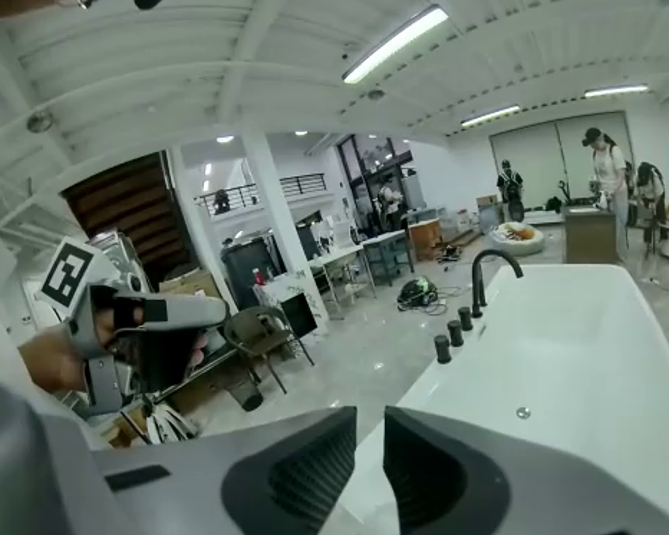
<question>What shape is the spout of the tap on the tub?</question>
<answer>A curved, upside-down U</answer>
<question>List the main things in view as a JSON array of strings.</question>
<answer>["white bathtub", "black faucet", "black tap knobs", "folding chair", "tables", "people", "ceiling lights", "gripper jaws", "hand-held device with a square black and white marker", "white columns", "railing"]</answer>
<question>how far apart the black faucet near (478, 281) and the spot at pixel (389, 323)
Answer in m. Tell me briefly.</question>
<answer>Approximately 1.53 meters.</answer>
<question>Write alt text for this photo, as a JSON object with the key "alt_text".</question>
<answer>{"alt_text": "Wide-angle view past dark gripper jaws into a bright white workshop, with a white bathtub on the right, a hand holding a device on the left, and people working in the background."}</answer>
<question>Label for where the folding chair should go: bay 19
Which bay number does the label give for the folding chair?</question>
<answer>The label says the folding chair should go in bay 19.</answer>
